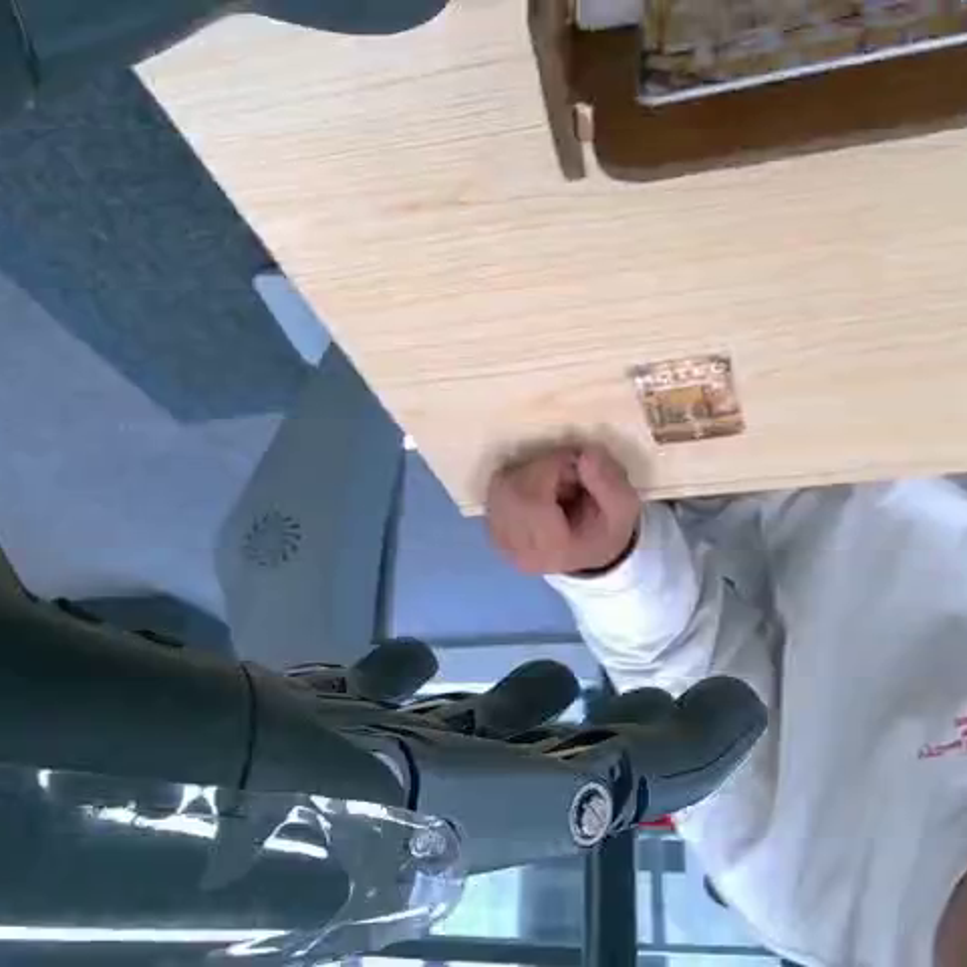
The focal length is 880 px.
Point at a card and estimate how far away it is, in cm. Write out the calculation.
Pixel: (685, 399)
Opposite edges: (639, 407), (736, 391)
Apparent size = sqrt((736 - 639)^2 + (407 - 391)^2) = 98 px
True size ≈ 5.5 cm
Depth = focal length * true size / apparent size = 880 * 5.5 / 98 = 49.4 cm
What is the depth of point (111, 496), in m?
2.315
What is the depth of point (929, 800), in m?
0.749
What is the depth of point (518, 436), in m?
0.533
